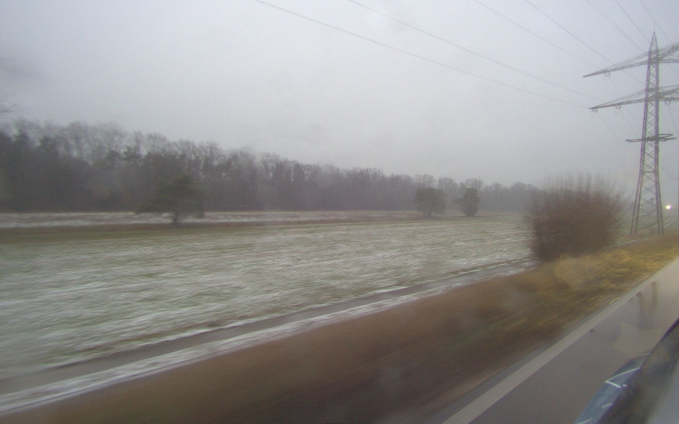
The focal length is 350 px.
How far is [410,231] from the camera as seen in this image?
5601 centimetres

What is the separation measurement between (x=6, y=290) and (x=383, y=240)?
33650 millimetres

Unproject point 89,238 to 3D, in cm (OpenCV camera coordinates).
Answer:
(-2663, 319, 3808)

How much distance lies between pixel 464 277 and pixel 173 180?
4599cm

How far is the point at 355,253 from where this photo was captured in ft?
104

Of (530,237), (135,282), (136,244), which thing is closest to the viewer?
(530,237)

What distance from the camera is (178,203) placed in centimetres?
5292

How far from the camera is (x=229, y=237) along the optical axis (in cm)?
4243

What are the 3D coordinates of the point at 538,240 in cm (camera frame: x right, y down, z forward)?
(858, 133, 1479)

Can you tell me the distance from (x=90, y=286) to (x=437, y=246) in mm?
30119

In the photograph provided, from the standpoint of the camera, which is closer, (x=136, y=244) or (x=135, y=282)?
(x=135, y=282)

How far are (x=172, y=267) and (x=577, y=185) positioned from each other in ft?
77.3

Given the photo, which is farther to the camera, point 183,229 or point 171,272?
point 183,229

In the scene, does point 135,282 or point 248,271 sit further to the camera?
point 248,271

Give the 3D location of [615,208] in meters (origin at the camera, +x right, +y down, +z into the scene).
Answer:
(12.89, 0.01, 16.16)

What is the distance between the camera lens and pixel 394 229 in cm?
6049

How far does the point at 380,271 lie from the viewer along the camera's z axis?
76.0ft

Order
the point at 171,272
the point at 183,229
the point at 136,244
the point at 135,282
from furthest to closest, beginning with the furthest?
the point at 183,229 → the point at 136,244 → the point at 171,272 → the point at 135,282

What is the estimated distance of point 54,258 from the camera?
85.9 feet

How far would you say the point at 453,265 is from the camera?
25.9 meters

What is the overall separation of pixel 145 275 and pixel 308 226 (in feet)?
133

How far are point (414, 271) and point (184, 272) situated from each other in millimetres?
14904

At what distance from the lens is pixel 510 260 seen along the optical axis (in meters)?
27.0
